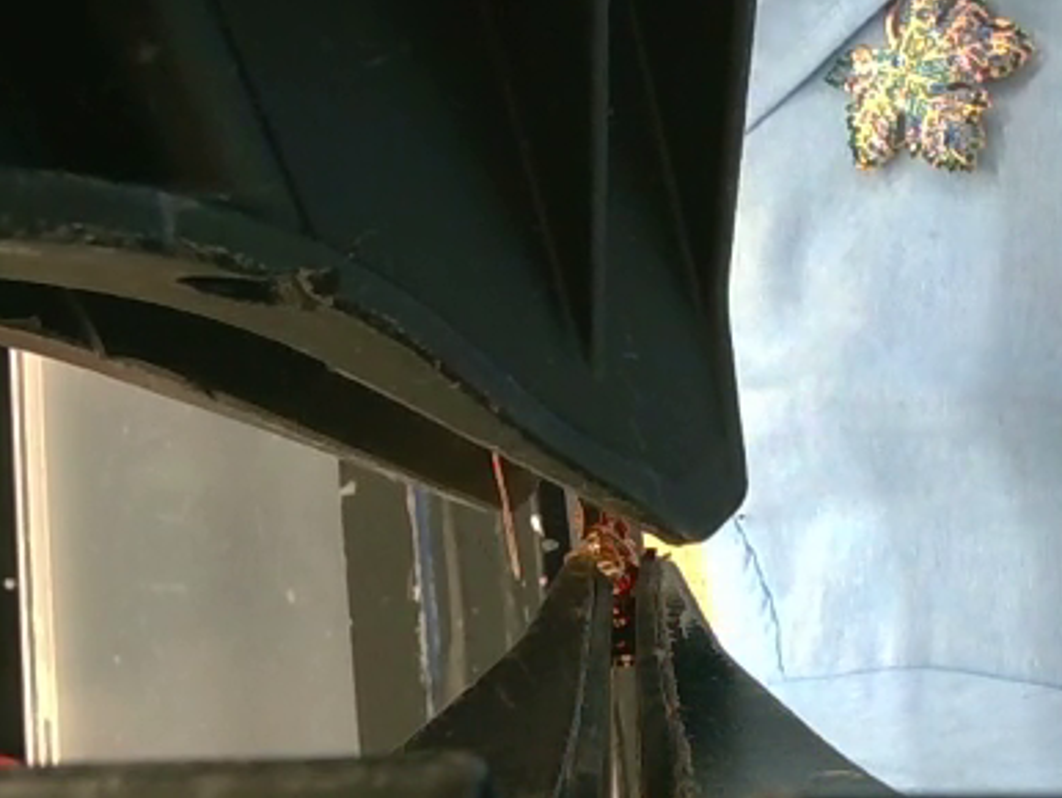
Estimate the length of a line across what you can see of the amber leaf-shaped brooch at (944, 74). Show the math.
Physical span ≈ 3.9 cm
Endpoints: (856, 163), (1000, 19)
Apparent span = sqrt((1000 - 856)^2 + (163 - 19)^2) = 204 px
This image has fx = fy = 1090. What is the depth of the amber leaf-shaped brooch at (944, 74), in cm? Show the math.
Depth = focal length * physical span / apparent span = 1090 * 3.9 / 204 = 20.8 cm
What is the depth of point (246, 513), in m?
0.462
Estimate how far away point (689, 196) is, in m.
0.119
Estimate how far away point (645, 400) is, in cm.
11.9
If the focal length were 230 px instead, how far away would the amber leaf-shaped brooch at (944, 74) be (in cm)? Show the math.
Depth = focal length * physical span / apparent span = 230 * 3.9 / 204 = 4.4 cm
